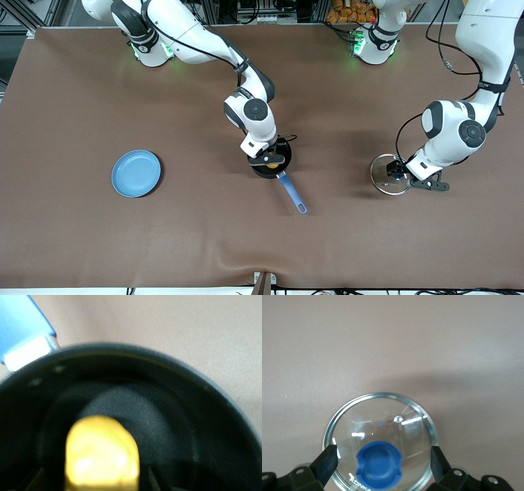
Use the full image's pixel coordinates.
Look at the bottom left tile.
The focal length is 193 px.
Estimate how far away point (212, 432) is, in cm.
12.9
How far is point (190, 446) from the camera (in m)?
0.159
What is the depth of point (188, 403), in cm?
13.6
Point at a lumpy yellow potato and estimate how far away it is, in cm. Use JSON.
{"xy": [101, 464], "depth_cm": 13.3}
